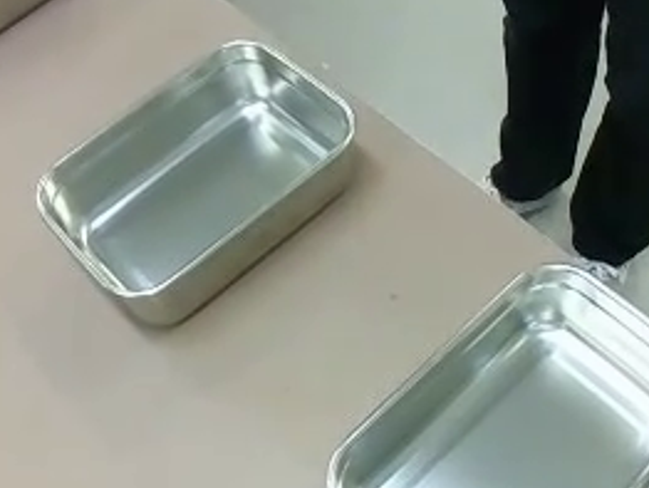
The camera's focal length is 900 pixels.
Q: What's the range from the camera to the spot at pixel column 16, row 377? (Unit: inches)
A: 21.0
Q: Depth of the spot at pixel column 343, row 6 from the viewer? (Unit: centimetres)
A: 202.3
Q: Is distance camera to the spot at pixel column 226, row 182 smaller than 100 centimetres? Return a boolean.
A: true
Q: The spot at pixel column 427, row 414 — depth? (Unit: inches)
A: 18.6
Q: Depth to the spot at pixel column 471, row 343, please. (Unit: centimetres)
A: 46.5
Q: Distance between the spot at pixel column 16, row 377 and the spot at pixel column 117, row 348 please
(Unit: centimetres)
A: 6.9
